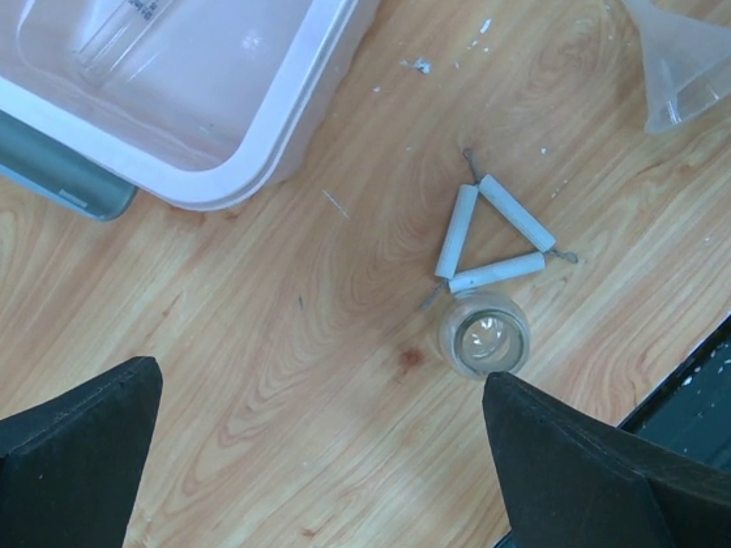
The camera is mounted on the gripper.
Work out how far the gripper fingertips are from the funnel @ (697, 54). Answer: About 301 millimeters.
